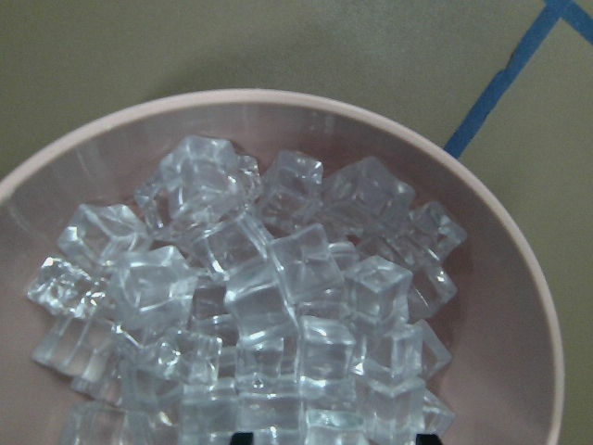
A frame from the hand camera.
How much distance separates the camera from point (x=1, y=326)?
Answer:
roughly 14.9 centimetres
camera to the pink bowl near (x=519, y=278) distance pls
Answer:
roughly 13.8 centimetres
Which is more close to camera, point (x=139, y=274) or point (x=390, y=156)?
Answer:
point (x=390, y=156)
